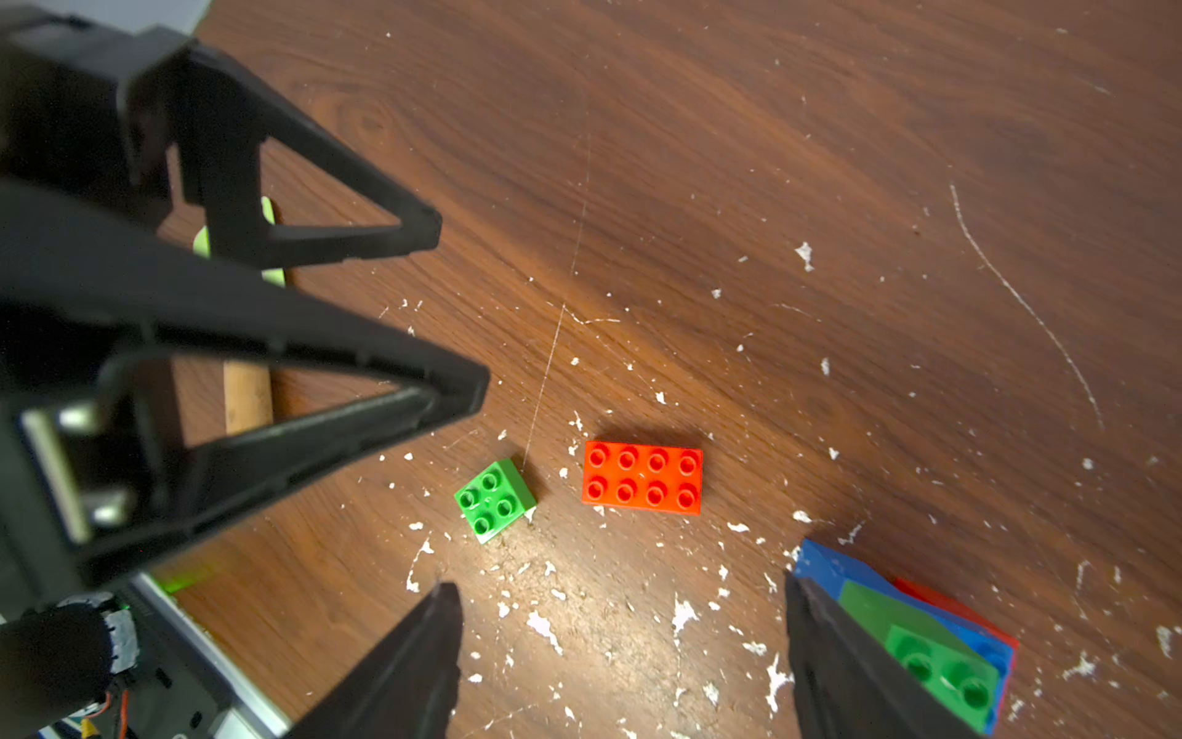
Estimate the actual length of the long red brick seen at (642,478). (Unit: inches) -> about 2.5 inches
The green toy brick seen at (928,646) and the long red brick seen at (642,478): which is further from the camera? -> the long red brick
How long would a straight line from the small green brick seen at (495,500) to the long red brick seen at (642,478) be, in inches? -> about 3.3 inches
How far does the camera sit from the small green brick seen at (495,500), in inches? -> about 9.2 inches
